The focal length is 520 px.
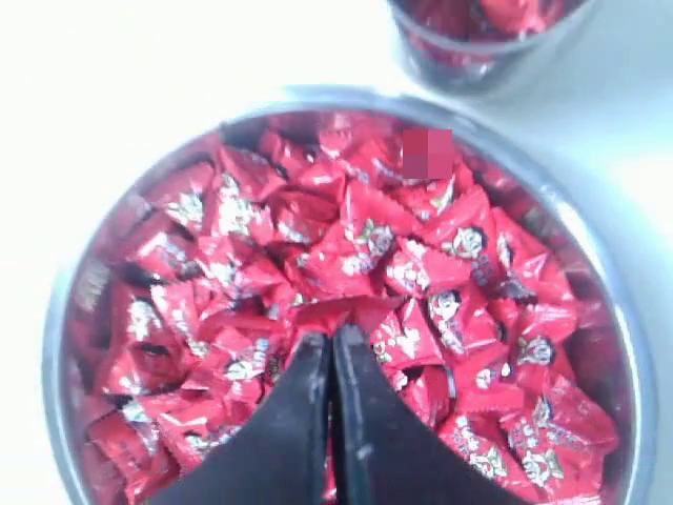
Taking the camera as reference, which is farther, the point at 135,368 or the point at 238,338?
the point at 135,368

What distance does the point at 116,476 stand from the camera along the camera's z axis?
231mm

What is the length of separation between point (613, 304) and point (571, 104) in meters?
0.076

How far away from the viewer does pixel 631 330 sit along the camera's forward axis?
170mm

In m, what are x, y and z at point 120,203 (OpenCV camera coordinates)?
(-0.084, -0.010, 0.203)

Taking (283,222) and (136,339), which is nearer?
(283,222)

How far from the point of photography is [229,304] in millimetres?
216

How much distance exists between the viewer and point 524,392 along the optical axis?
197mm

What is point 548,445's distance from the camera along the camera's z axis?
196 millimetres

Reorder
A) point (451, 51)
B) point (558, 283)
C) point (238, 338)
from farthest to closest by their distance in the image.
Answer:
point (238, 338)
point (558, 283)
point (451, 51)

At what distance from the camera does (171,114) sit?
0.752 feet

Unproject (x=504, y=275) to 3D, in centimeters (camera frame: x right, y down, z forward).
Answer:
(6.5, 1.7, 19.9)

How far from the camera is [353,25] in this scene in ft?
0.680

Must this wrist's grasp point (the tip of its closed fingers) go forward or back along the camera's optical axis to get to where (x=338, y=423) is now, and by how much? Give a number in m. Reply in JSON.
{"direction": "back", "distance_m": 0.026}

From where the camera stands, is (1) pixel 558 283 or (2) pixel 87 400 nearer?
(1) pixel 558 283

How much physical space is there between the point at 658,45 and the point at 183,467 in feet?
0.830

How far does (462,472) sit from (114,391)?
0.666 ft

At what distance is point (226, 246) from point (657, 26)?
0.586 ft

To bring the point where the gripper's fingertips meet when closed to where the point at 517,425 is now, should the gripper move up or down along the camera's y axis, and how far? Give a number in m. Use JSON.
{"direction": "down", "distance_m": 0.045}

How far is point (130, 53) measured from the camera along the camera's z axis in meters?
0.228

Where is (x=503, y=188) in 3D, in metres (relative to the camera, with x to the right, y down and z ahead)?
(0.060, -0.015, 0.185)

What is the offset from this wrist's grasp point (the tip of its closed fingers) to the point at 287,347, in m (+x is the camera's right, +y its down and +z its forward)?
(-0.018, 0.014, 0.081)

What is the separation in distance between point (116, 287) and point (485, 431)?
16.5 cm

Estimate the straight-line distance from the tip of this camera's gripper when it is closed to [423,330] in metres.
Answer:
0.086

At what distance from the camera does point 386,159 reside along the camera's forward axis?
0.177 m

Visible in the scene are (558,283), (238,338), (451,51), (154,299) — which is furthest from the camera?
(154,299)

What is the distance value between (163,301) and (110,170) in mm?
67
